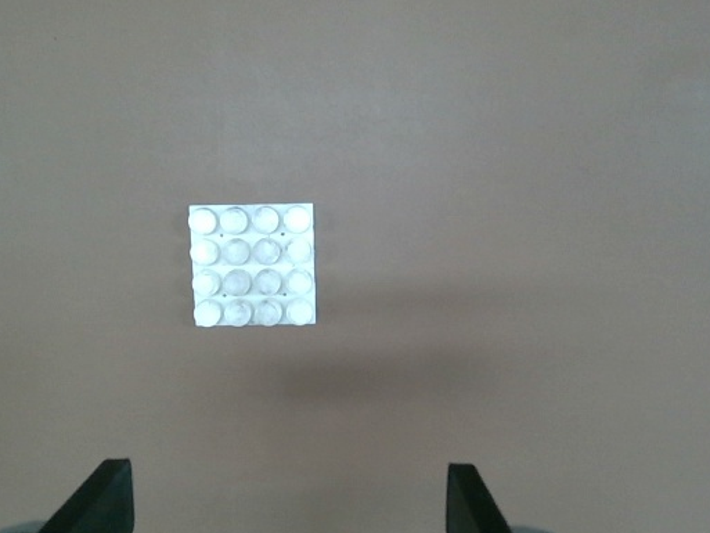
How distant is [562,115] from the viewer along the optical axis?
55.0 cm

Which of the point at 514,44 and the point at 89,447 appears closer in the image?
the point at 514,44

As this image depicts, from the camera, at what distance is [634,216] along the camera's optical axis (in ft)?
1.85

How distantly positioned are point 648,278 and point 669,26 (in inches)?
9.87

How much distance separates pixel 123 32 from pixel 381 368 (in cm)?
43.3

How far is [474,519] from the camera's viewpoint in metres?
0.12

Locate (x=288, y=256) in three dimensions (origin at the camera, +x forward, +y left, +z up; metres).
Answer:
(0.552, 0.069, 0.010)

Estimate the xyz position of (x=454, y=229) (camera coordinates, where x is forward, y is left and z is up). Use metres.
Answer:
(0.561, -0.102, 0.038)

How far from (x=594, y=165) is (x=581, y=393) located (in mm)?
243

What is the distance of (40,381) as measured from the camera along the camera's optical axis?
565mm

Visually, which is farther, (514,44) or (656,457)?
(656,457)

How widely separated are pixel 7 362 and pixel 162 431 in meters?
0.18

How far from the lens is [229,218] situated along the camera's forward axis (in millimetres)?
536

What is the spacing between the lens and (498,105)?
0.55m

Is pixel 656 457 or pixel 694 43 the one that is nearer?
pixel 694 43

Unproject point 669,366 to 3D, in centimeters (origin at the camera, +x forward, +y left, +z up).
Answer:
(58.6, -33.8, -10.8)

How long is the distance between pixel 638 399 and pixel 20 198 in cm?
69.4

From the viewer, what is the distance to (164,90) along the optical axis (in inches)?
21.02

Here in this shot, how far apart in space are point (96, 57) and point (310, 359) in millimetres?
378

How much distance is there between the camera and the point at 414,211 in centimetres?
55.8

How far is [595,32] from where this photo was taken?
0.54 m
